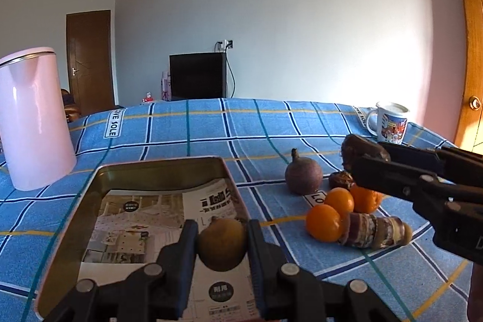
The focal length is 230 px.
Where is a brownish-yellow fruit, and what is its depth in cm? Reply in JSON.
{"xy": [222, 244], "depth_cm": 10.2}
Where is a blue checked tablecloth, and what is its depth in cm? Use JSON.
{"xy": [191, 138], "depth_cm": 42.7}
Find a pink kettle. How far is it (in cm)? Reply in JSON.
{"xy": [32, 117], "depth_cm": 24.4}
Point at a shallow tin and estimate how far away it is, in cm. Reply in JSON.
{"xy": [79, 212], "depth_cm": 17.4}
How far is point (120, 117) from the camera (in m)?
0.440
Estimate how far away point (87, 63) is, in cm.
333.7
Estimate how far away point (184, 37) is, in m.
2.047
